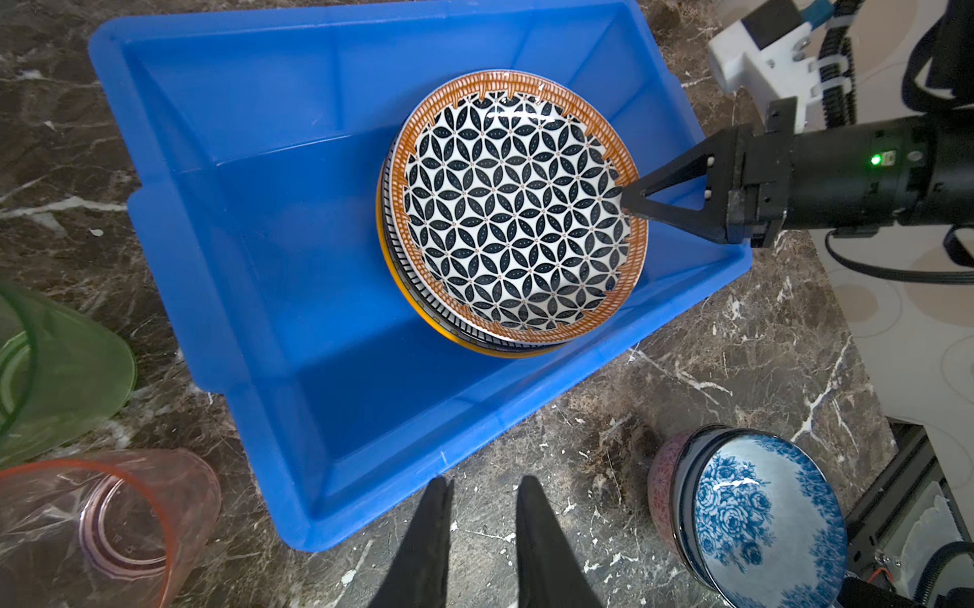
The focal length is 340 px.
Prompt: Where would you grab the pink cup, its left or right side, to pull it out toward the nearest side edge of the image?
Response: left

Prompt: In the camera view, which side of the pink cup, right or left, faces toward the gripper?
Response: right

